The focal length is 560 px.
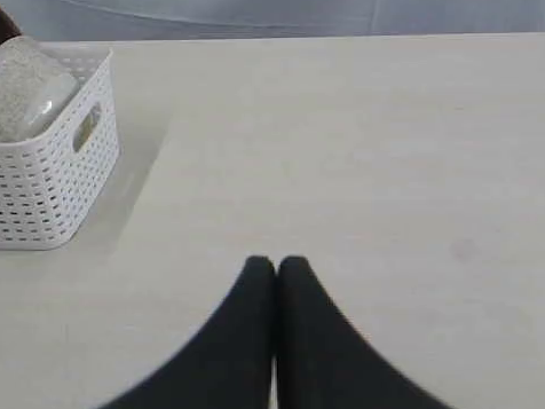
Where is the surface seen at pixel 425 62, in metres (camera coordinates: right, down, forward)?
(0.158, -0.146, 0.577)

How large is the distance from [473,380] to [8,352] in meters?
0.247

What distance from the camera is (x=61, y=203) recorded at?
374 mm

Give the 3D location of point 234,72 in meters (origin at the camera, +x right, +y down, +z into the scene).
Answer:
(-0.040, -0.136, 0.574)

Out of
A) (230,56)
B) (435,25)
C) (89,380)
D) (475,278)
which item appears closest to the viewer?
(89,380)

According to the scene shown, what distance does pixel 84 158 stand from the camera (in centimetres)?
41.0

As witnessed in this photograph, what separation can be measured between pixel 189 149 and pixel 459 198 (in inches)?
8.46

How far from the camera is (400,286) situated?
344 millimetres

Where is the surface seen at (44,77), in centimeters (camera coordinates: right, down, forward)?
(-15.1, -8.4, 36.6)

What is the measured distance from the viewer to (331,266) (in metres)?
0.359

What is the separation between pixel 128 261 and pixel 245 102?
0.709 ft

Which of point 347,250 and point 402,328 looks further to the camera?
point 347,250

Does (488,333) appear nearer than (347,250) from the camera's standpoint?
Yes

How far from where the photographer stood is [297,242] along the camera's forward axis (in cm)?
37.6

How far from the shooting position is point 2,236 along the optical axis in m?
0.381

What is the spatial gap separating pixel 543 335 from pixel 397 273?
8.3 centimetres

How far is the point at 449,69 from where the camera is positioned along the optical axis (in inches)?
22.10

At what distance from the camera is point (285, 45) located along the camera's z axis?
2.041 feet

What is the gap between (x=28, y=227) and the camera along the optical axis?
1.238ft

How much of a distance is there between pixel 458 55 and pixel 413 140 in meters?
0.175

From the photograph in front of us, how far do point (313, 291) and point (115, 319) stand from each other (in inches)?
10.12

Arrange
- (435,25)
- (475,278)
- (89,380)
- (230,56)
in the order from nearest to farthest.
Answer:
(89,380)
(475,278)
(230,56)
(435,25)
